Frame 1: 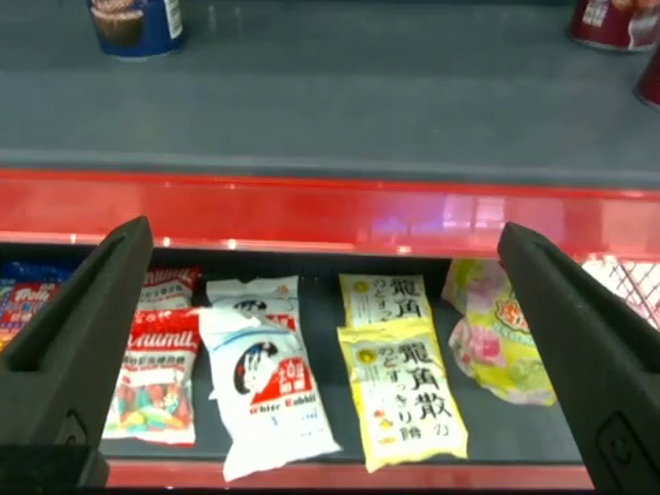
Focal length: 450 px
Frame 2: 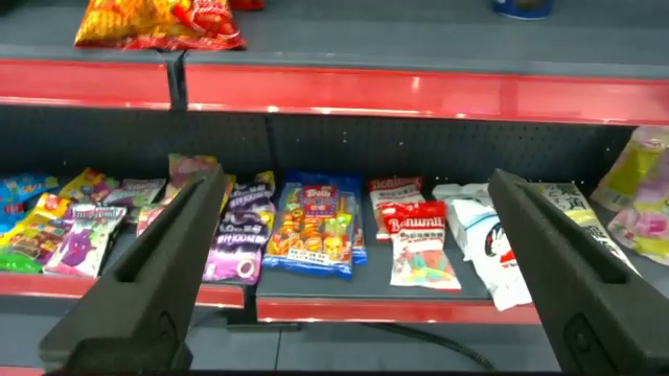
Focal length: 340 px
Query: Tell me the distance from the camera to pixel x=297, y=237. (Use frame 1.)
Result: about 21.5 centimetres
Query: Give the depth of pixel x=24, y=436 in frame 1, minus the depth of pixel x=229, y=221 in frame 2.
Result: -54.0 centimetres
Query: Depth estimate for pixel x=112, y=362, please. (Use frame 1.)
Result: about 9.5 centimetres
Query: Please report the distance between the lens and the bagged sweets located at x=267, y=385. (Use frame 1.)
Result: about 47.2 centimetres
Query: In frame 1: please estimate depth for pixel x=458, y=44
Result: about 33.8 centimetres
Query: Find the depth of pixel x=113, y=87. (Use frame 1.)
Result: about 26.5 centimetres
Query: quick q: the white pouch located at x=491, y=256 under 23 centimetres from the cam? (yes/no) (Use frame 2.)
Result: no
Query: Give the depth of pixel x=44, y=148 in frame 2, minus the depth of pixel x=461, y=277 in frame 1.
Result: 10.7 centimetres
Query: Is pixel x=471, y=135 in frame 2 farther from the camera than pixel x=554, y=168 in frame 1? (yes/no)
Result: yes
